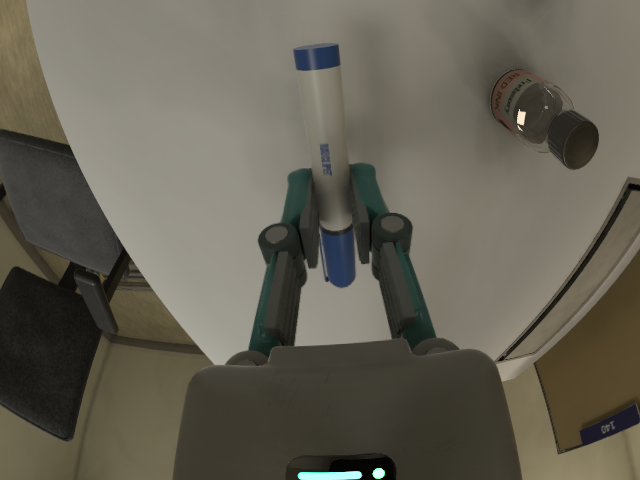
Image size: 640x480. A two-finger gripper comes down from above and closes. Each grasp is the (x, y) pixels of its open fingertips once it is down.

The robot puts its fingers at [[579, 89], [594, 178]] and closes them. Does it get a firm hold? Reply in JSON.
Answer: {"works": false, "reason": "slips"}

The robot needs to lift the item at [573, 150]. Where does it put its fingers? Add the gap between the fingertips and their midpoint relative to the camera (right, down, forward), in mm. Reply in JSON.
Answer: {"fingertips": [[518, 161], [567, 71]], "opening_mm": 62, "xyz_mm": [121, -66, 115]}

